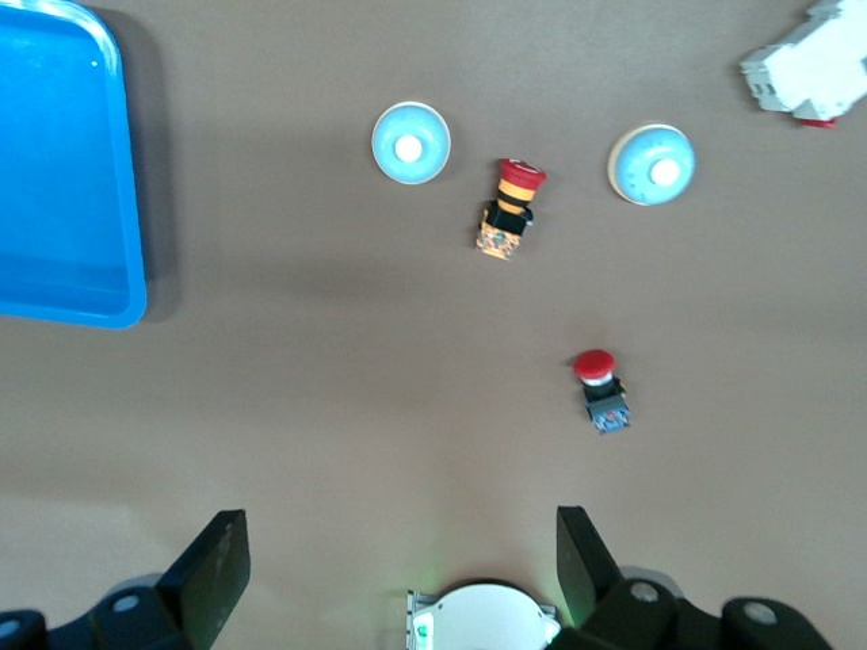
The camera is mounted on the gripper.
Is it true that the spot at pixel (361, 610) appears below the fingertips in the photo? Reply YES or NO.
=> YES.
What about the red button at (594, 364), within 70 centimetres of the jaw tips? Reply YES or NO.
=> YES.
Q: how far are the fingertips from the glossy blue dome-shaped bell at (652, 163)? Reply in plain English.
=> Estimated at 34.8 centimetres.
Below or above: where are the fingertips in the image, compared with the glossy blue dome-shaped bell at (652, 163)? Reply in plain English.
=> The fingertips appear below the glossy blue dome-shaped bell at (652, 163) in the image.
